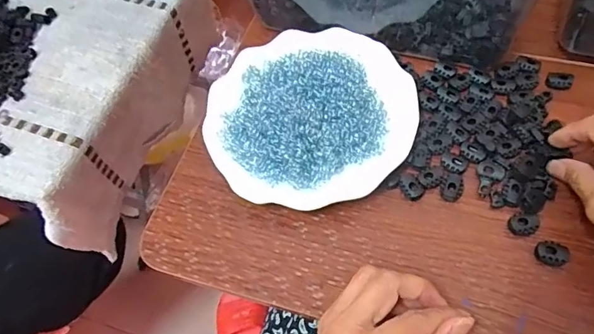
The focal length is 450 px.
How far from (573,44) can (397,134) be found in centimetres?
19.0

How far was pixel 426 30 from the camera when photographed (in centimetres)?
42.7

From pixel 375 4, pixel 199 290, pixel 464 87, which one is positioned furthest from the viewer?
pixel 199 290

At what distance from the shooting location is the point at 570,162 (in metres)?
0.333

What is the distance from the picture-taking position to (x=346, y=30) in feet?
1.398

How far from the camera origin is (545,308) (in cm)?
31.8

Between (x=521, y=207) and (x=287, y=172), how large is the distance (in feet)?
0.617

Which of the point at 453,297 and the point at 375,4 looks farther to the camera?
the point at 375,4

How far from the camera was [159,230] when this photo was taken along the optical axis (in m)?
0.392

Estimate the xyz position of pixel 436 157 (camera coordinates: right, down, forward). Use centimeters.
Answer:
(11.9, -0.8, 37.7)

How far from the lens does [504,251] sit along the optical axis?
34.0 centimetres

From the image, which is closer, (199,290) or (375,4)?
(375,4)

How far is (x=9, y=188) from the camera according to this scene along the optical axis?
0.454 metres

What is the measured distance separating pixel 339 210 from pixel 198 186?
0.125 m

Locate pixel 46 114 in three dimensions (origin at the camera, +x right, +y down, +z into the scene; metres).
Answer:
(-0.266, -0.057, 0.494)

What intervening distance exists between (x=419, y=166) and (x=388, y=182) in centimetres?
3.2

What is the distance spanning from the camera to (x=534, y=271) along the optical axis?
328mm

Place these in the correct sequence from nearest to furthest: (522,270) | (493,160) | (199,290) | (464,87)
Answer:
1. (522,270)
2. (493,160)
3. (464,87)
4. (199,290)

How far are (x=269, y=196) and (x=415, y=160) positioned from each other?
0.421ft

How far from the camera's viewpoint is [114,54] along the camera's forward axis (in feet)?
1.728

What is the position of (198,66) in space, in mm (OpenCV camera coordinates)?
(-142, -147, 659)

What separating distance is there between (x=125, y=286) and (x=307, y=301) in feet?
2.206

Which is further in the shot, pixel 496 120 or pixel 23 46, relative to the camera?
pixel 23 46
